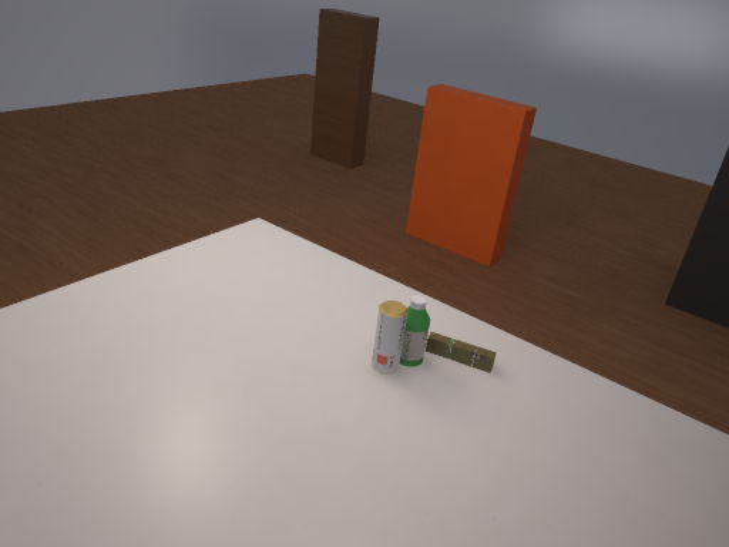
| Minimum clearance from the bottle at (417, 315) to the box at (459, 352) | 0.015 meters |
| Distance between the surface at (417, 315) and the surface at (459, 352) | 0.130 meters |
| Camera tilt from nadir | 61° |
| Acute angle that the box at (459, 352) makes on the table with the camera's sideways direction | 23° |
